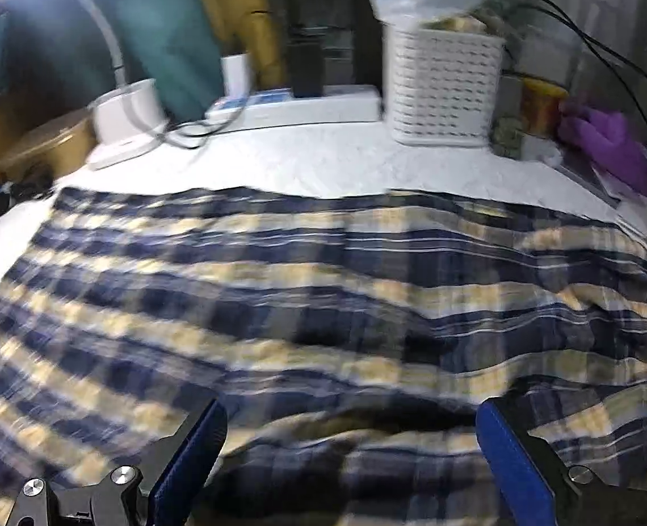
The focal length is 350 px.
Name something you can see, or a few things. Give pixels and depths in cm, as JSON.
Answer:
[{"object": "plaid pants", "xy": [298, 305], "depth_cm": 15.6}]

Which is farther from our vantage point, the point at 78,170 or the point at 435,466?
the point at 78,170

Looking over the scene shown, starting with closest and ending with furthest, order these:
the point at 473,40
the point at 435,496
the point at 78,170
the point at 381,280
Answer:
the point at 435,496 < the point at 381,280 < the point at 473,40 < the point at 78,170

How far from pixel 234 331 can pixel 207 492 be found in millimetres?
74

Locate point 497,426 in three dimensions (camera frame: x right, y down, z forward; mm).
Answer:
(49, 46, 82)

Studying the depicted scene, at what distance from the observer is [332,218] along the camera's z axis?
193mm

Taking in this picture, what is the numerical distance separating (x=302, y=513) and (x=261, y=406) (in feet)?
0.153

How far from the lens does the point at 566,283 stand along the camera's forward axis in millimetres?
140

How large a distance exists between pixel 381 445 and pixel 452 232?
0.345 feet

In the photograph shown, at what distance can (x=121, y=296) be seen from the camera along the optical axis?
0.575 ft

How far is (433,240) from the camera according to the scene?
0.532 ft

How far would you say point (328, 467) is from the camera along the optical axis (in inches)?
3.78

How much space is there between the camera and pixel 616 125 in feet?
0.694

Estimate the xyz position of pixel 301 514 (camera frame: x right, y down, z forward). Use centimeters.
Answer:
(-0.9, 7.7, 8.7)

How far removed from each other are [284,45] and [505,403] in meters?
0.375

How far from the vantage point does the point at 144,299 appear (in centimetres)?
17.2

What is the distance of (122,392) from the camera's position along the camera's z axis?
0.135m

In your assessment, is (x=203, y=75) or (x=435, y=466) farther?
(x=203, y=75)
